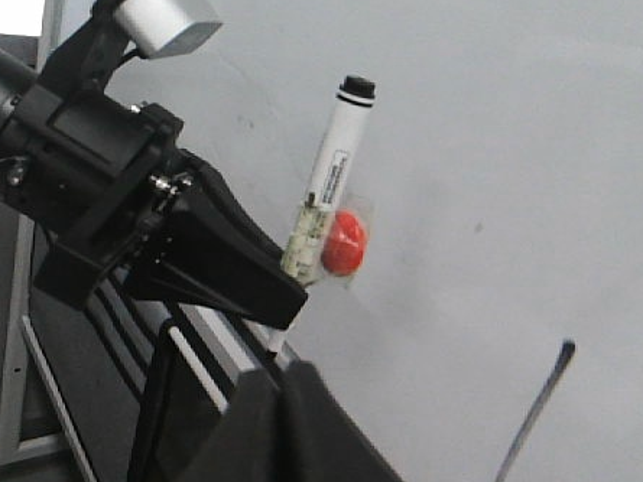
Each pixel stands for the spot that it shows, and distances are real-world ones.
What's the length of the vector from the point at (214, 300) to the point at (448, 308)? No need to be exact. I'd say 135 millimeters.
How far off is the point at (596, 423) from the point at (562, 75)? No need to be exact. It comes to 148 millimeters.
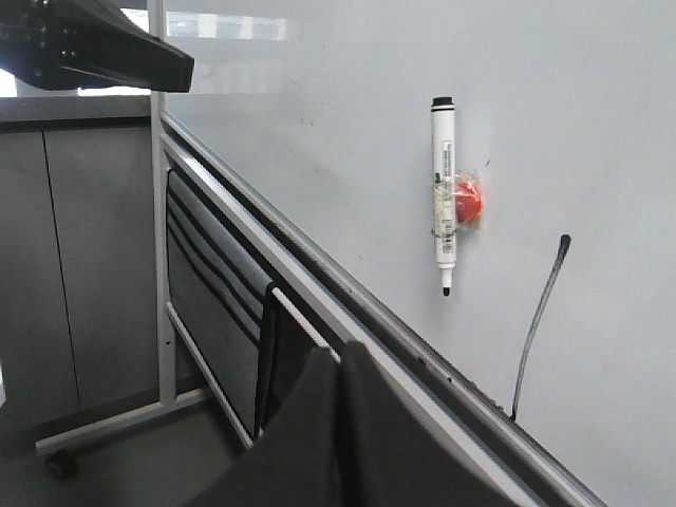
What's the length of the vector from the point at (131, 292) to the point at (508, 400)? No need to be exact. I'd say 915 millimeters.
How far off is the point at (293, 336) from the point at (635, 15)? No need to be exact. It comes to 513 millimeters.
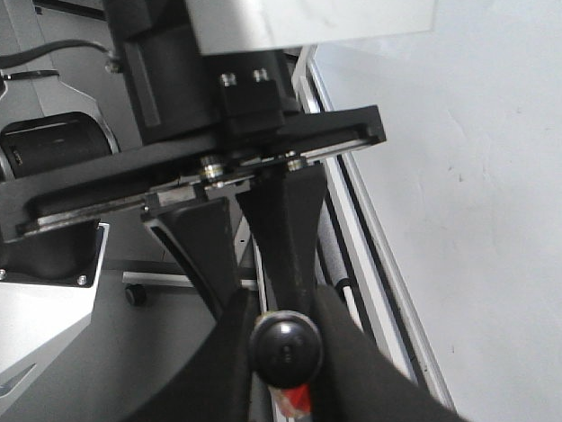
What's the length of the vector from the point at (172, 324) to the point at (546, 237)? No need to be exact. I'd say 1118 millimeters.
How far off is the point at (22, 28) from the point at (506, 323)? No need to be exact. It comes to 420 millimeters.
